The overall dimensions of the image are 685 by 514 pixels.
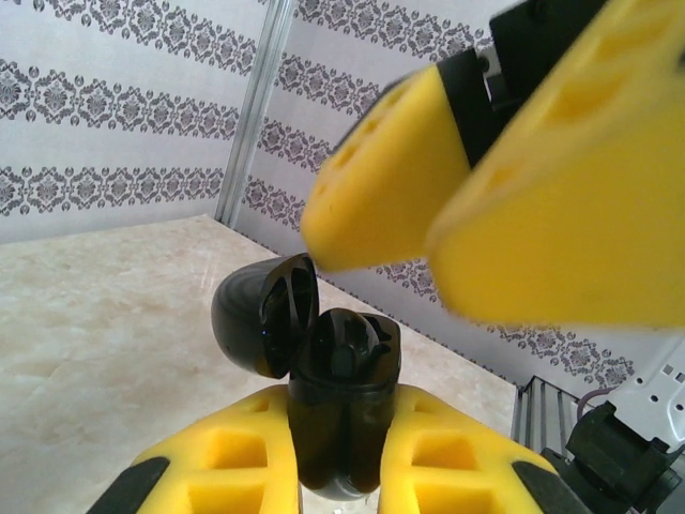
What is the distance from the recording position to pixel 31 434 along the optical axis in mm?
347

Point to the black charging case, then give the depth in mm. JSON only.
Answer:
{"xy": [345, 402], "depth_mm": 71}

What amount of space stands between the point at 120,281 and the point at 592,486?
62.4 cm

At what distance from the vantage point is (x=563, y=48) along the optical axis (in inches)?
4.09

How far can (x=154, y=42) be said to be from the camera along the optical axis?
0.652m

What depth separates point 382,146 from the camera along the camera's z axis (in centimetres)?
11.1

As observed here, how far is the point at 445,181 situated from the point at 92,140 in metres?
0.674

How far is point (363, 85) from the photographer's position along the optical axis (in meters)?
0.796

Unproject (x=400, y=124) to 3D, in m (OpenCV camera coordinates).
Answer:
(0.018, -0.036, 0.113)

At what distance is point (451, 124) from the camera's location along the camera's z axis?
120 mm

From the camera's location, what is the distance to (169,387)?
446mm

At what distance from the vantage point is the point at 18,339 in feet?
1.418

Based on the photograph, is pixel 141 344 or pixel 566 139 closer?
pixel 566 139

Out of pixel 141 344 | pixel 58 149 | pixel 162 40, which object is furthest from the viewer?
pixel 162 40

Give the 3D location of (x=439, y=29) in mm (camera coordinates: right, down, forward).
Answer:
(179, -398, 719)

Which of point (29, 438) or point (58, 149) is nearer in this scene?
point (29, 438)

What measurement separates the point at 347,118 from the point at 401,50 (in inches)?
6.10

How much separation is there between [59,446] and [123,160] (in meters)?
0.492
